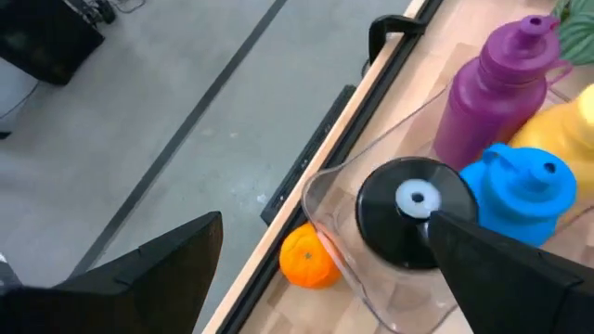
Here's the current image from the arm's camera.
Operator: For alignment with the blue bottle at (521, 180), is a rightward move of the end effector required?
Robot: yes
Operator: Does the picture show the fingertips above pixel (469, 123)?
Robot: no
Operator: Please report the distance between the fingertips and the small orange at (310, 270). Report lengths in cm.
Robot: 23.1
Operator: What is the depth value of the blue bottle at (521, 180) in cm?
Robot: 17.6
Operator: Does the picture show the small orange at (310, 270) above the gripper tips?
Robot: no
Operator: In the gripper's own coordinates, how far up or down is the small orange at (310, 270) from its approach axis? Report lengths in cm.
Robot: down: 15.6
